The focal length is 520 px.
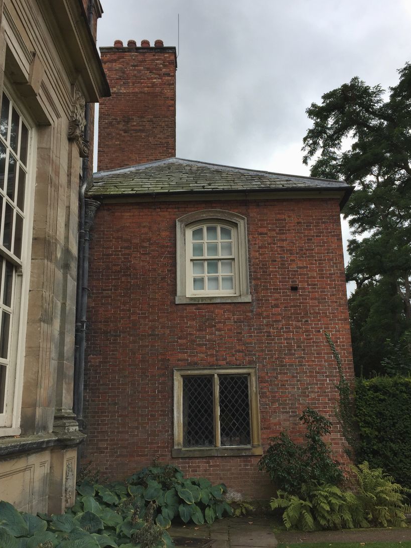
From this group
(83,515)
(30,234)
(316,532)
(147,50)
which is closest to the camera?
(83,515)

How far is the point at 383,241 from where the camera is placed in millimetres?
17956

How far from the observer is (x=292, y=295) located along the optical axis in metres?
10.3

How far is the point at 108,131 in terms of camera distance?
553 inches

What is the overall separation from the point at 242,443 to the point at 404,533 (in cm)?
309

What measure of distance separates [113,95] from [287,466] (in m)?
10.6

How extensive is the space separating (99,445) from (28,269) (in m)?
4.91

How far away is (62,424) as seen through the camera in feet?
20.3

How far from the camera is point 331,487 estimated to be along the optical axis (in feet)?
27.1

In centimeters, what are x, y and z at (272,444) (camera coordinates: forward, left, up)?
(948, -123, -314)

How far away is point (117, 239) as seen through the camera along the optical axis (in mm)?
10769

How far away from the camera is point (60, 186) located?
6745mm

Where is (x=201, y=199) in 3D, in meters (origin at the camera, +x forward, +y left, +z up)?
(10.90, 0.07, 1.57)

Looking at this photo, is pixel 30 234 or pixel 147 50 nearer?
pixel 30 234

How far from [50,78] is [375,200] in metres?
15.6

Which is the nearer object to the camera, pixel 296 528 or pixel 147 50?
pixel 296 528

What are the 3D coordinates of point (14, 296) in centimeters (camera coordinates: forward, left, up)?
(573, 212, -25)

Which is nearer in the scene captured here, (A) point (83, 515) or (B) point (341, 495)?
(A) point (83, 515)

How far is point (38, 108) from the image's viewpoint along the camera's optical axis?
6130mm

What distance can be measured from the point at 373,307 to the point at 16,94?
14956 mm

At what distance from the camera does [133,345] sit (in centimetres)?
1012

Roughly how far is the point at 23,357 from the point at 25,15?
3688mm

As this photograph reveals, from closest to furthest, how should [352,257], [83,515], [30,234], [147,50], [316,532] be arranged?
1. [83,515]
2. [30,234]
3. [316,532]
4. [147,50]
5. [352,257]
